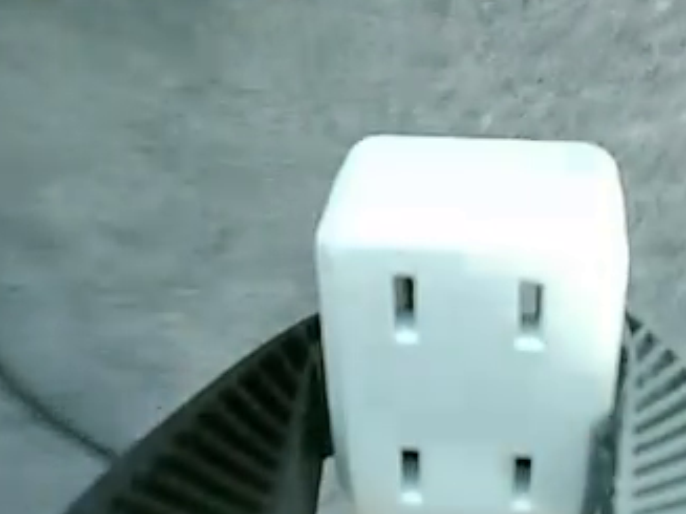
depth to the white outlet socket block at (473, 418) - 114 millimetres
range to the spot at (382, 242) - 105 millimetres
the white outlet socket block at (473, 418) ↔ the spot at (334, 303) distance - 22 millimetres
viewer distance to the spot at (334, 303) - 110 millimetres
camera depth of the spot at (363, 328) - 111 millimetres
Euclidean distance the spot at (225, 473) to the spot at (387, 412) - 22 millimetres
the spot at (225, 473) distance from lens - 103 millimetres
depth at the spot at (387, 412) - 116 millimetres
